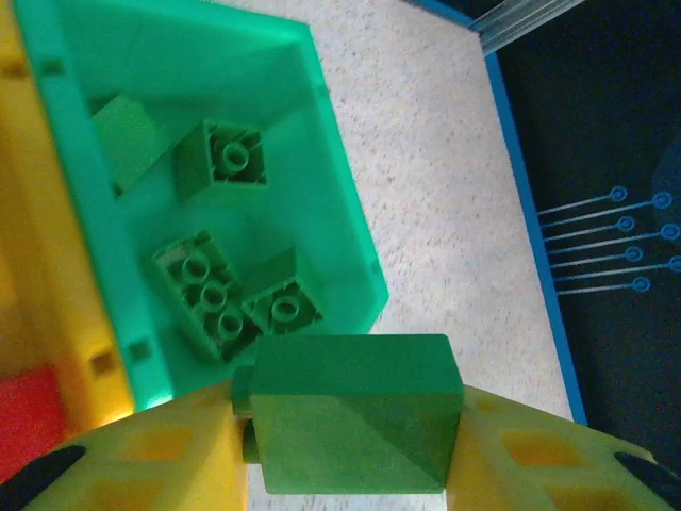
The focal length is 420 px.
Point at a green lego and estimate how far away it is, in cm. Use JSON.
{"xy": [218, 159], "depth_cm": 19.9}
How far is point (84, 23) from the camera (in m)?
0.144
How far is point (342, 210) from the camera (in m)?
0.200
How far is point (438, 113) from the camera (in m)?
0.422
